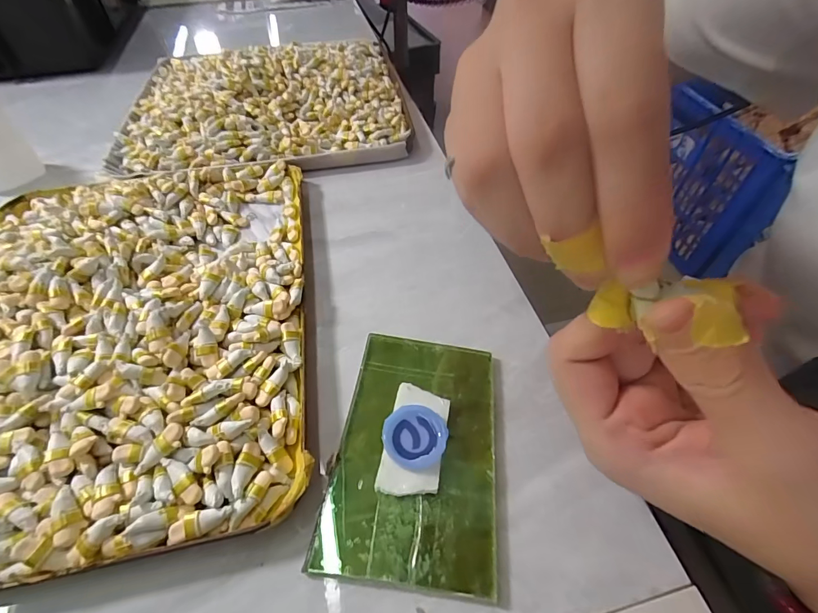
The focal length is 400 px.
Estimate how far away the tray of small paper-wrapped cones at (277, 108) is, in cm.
36.4
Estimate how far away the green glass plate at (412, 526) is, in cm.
17.2
